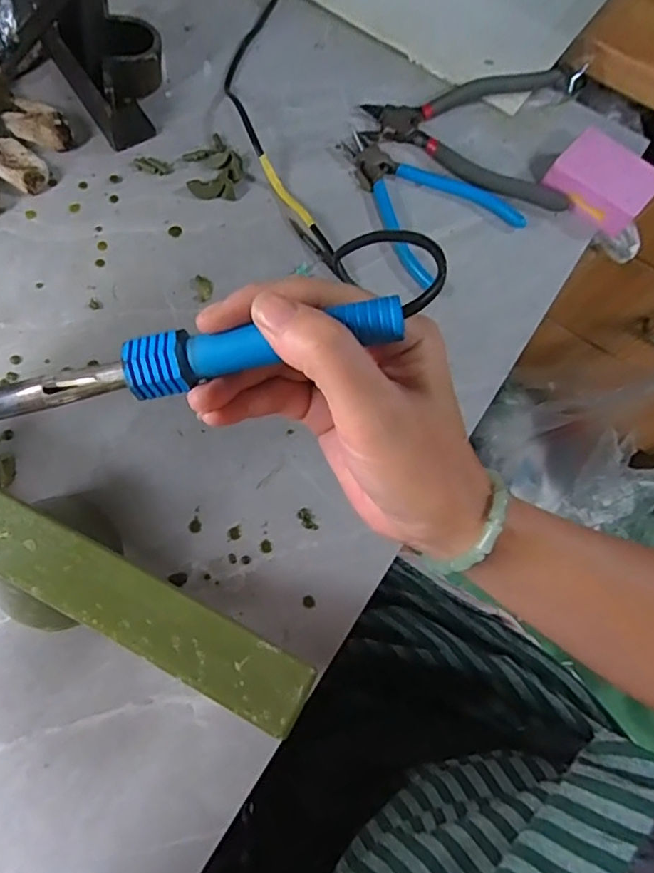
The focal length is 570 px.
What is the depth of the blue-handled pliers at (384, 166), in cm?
45.0
